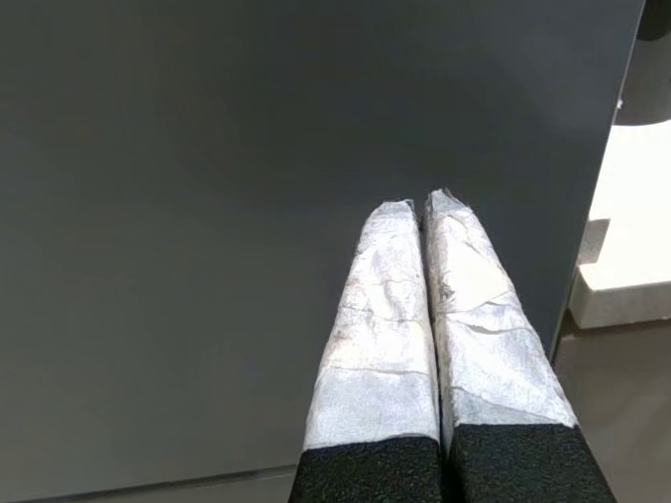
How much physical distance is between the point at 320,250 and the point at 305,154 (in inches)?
1.86

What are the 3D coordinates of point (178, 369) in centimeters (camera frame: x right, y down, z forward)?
(-7.4, 5.6, 31.0)

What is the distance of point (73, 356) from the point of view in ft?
0.975

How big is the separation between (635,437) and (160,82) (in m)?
0.552

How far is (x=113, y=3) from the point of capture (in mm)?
183

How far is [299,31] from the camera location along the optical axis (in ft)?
0.624

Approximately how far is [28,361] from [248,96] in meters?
0.177

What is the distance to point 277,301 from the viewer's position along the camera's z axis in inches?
10.94

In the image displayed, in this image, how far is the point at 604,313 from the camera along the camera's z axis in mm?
413

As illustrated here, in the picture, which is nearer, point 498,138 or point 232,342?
point 498,138

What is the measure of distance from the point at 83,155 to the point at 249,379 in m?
0.145

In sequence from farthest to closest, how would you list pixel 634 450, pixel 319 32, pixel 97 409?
1. pixel 634 450
2. pixel 97 409
3. pixel 319 32

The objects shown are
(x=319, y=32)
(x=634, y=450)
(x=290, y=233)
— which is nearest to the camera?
(x=319, y=32)

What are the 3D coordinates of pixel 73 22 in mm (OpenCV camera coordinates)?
(-74, -66, 186)

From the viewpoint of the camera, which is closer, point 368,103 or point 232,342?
point 368,103

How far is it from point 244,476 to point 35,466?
118mm

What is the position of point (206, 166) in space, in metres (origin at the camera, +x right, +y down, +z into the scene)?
(-0.044, -0.029, 0.224)

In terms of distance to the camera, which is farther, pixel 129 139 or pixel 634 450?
pixel 634 450

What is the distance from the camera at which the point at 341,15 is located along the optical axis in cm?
18.7

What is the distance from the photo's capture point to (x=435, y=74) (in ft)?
0.663

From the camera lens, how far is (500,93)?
20.8 cm

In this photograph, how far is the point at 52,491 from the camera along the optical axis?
38.9cm

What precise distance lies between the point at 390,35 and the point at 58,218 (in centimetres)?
13.6
